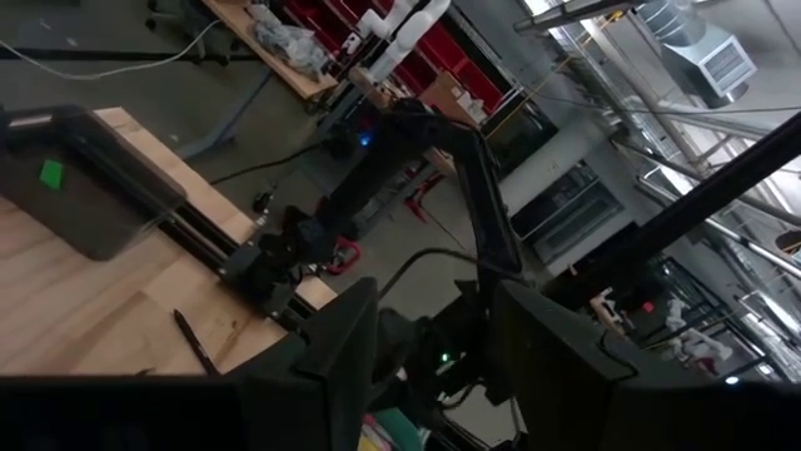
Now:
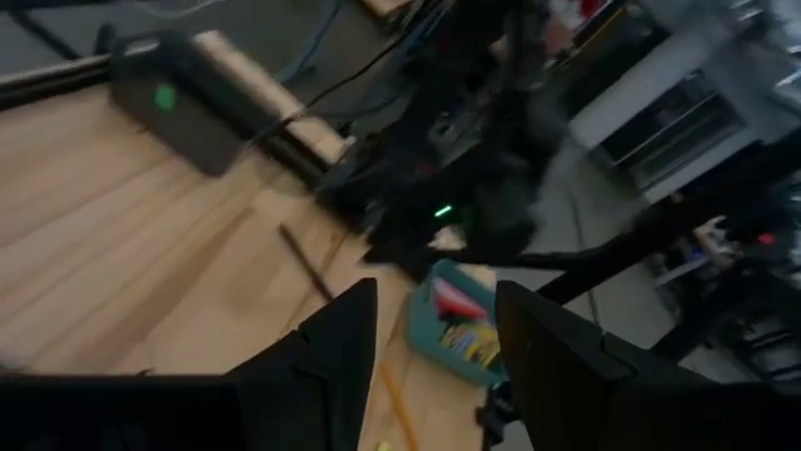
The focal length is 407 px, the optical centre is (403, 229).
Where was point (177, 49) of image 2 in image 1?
[74, 123]
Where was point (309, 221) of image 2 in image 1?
[207, 307]
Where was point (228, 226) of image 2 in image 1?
[110, 315]
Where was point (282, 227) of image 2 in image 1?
[176, 314]
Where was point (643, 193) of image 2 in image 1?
[547, 267]
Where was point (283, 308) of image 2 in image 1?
hidden
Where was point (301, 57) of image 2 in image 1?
[219, 128]
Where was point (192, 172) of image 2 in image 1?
[73, 255]
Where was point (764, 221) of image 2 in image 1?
[644, 291]
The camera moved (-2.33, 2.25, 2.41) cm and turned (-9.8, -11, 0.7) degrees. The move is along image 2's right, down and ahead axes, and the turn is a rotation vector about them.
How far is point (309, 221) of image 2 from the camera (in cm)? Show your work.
Match in image 1: (207, 307)
Lens distortion: small
With the camera's turn undone = (207, 307) rotated by (9.8, 11, -0.7) degrees = (299, 235)
Shift in y = 235 - 221 = 14 px
Pixels from centre = 235 - 229 = 6 px
Depth = (focal length * move down - pixels from centre * move ahead) / shift = (407 * 2.25 - 6 * 2.41) / 14 = (915.75 - 14.46) / 14 = 901.29 / 14 = 64.4 cm
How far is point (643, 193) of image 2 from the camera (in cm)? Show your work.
Match in image 1: (547, 267)
Lens distortion: small
With the camera's turn undone = (547, 267) rotated by (9.8, 11, -0.7) degrees = (643, 195)
Shift in y = 195 - 193 = 2 px, too small to triangulate
Depth: about 537.5 cm
